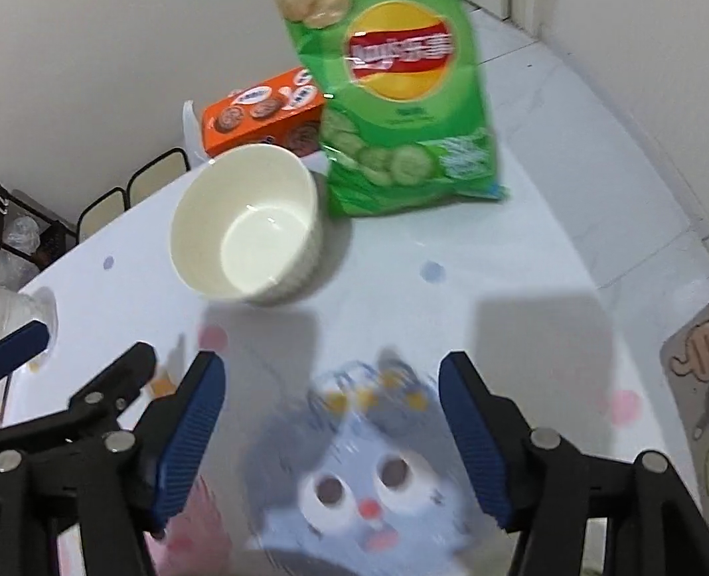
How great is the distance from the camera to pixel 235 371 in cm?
28.5

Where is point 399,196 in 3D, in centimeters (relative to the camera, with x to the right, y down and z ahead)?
(2.9, -5.8, 25.5)

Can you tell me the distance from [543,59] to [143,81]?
1.162 meters

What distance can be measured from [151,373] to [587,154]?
3.757 feet

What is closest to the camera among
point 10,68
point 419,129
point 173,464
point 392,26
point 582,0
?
point 173,464

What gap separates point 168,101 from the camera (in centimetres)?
83.5

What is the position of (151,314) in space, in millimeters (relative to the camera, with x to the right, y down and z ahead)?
(-172, 25, 318)

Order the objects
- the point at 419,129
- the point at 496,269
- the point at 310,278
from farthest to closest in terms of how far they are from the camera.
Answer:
the point at 310,278, the point at 496,269, the point at 419,129

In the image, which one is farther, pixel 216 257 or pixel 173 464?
pixel 216 257

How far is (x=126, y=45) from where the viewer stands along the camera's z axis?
649 mm

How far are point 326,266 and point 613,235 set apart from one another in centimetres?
91.0

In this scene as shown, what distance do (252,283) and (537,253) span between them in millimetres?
205

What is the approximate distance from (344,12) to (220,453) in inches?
11.85

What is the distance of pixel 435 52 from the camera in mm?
197

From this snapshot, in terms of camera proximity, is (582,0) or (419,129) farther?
(582,0)

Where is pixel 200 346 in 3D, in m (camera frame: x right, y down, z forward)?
(-0.117, 0.046, 0.298)

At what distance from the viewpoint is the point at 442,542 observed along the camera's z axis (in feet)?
0.720

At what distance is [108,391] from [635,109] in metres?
1.244

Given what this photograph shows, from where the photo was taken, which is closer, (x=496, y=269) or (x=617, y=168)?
(x=496, y=269)

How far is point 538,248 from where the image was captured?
0.836ft

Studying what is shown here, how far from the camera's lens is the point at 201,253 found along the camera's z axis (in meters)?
0.289

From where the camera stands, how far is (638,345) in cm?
80.5

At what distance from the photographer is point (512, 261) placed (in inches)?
10.12
